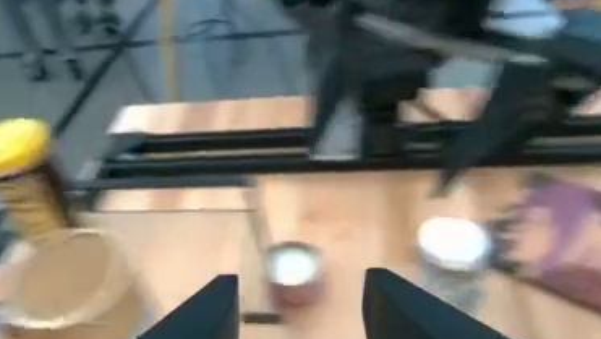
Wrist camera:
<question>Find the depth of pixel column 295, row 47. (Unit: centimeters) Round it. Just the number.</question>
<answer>248</answer>
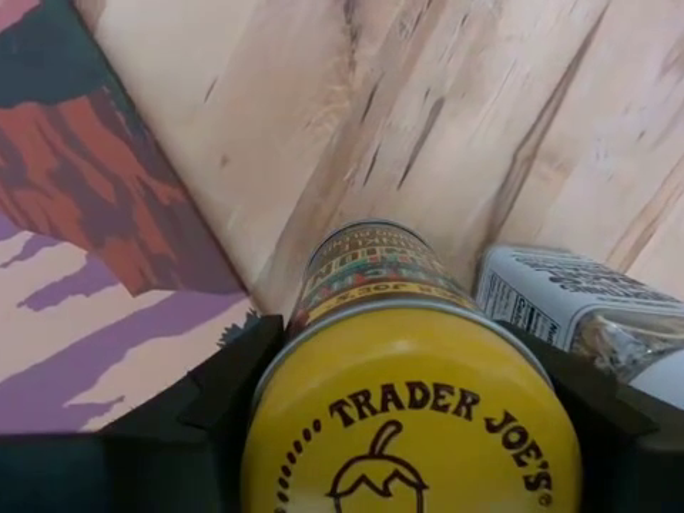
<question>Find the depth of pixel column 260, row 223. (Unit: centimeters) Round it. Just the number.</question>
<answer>18</answer>
